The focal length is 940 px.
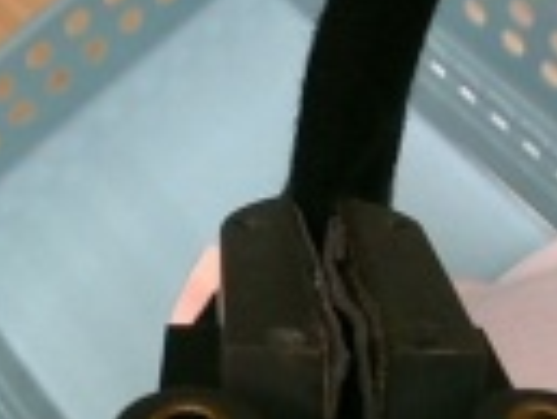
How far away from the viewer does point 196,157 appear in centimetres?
29.6

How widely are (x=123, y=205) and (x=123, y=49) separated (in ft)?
0.164

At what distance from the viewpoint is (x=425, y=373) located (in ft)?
0.251

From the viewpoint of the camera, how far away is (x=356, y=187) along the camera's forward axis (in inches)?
4.64

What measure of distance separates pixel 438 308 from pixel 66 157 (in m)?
0.234

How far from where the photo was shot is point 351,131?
0.115 meters

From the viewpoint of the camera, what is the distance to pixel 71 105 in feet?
0.982

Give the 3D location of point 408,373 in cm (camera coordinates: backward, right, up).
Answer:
(-7.7, 1.0, -1.3)

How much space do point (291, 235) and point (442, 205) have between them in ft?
0.606

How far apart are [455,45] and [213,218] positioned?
0.302 feet

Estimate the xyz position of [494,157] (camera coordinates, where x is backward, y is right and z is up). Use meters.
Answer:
(-0.284, 0.064, 0.015)

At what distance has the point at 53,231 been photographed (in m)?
0.293

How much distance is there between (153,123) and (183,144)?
1.3 cm

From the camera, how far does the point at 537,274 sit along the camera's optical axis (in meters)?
0.251

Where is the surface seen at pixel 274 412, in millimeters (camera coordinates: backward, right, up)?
(-79, 0, -17)

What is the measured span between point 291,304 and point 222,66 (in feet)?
0.749

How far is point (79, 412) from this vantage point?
0.896 feet

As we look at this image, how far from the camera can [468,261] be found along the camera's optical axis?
10.82 inches
